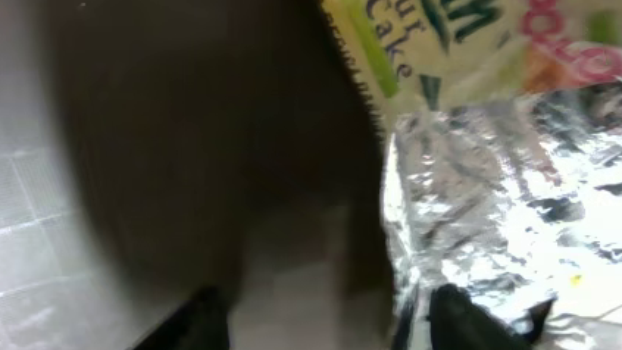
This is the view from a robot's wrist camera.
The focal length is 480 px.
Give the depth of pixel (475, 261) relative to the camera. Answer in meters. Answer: 0.094 m
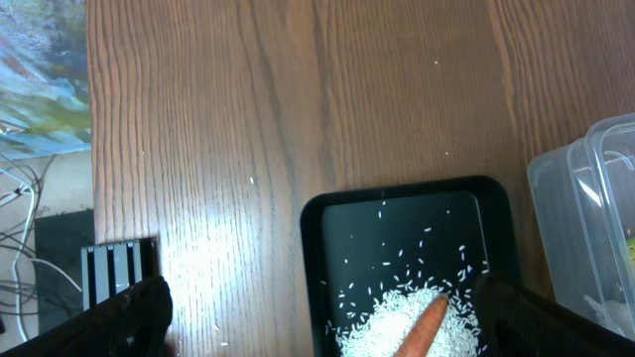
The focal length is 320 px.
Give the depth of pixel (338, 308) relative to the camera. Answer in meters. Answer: 0.315 m
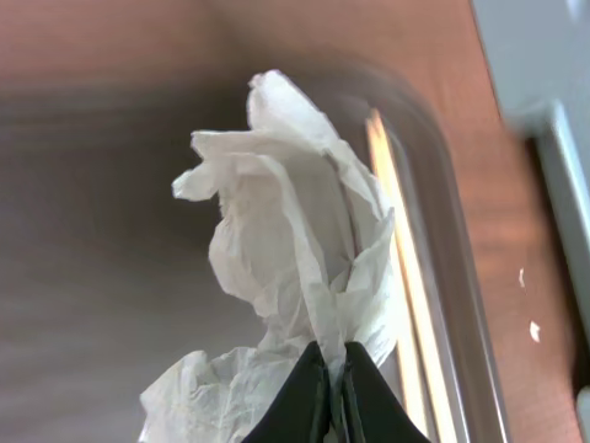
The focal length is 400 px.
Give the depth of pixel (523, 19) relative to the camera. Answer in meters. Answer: 0.203 m
